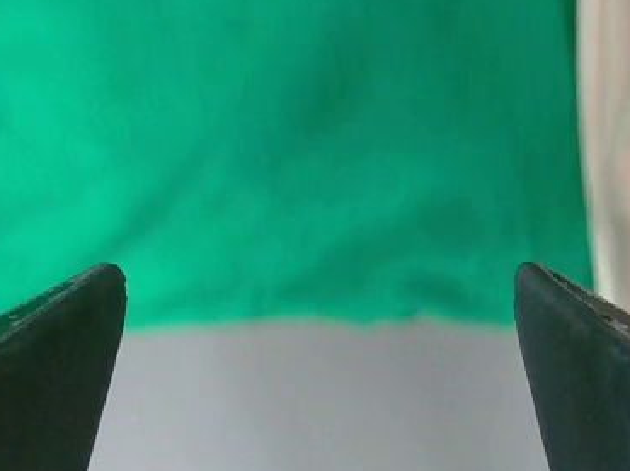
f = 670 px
Q1. am i left of the green t-shirt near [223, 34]
a. Yes
b. No
A1. b

Q2. Teleop check — nudging the hand 13 centimetres forward, would it still be short of the green t-shirt?
a. No
b. Yes
A2. a

